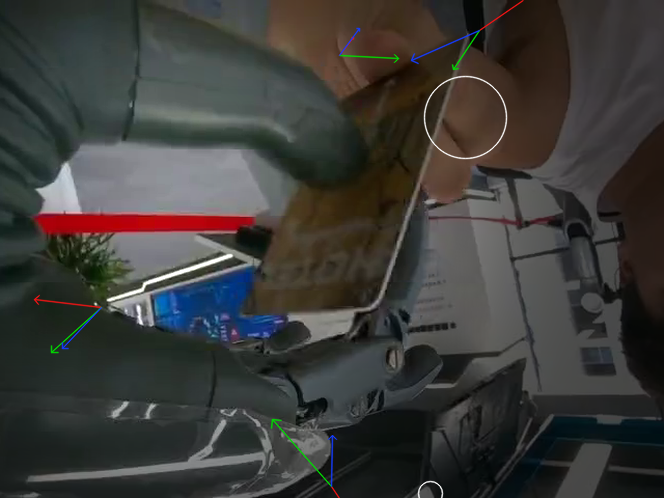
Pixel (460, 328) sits 17.6 feet from the camera.
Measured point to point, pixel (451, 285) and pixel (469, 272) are 0.9 feet apart.
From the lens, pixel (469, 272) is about 17.4 feet away.
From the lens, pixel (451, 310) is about 17.8 feet away.
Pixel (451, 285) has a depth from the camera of 17.8 feet.
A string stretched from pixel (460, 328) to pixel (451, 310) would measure 0.8 feet.
